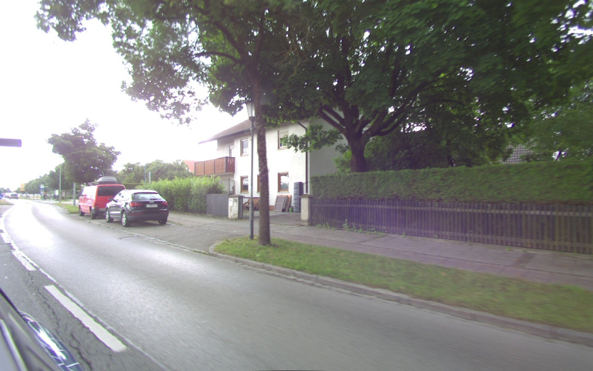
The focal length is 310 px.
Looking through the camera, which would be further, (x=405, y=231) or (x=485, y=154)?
(x=485, y=154)

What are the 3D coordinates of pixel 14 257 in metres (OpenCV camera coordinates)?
(-6.38, 1.63, 7.10)

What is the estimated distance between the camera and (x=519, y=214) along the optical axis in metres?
7.39

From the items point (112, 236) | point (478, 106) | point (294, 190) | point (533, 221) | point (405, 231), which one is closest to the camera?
point (533, 221)

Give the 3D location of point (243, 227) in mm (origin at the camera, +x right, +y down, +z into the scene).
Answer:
(-2051, 1767, 13145)

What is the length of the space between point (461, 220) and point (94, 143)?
24.7 meters

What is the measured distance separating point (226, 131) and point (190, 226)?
14994mm

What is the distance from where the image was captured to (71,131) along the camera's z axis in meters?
22.6

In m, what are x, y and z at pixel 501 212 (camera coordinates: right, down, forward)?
(5.17, 0.67, 7.59)

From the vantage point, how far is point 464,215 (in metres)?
8.90

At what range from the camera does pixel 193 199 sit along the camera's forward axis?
1919 centimetres

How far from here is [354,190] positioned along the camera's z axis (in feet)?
35.2

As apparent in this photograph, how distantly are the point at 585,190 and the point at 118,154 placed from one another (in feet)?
87.0

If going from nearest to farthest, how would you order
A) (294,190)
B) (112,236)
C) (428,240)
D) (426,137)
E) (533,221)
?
(533,221)
(428,240)
(112,236)
(426,137)
(294,190)

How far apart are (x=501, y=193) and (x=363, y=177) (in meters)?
4.02

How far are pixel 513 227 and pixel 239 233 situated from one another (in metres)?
8.19

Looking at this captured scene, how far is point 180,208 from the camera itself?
2035 cm

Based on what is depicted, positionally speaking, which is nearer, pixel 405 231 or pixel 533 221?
pixel 533 221

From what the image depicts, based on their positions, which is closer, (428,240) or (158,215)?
(428,240)

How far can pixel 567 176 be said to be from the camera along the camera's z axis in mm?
6737

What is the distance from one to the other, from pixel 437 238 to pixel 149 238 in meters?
9.21

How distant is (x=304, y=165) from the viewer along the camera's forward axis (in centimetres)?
1851

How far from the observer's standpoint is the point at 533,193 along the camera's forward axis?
281 inches
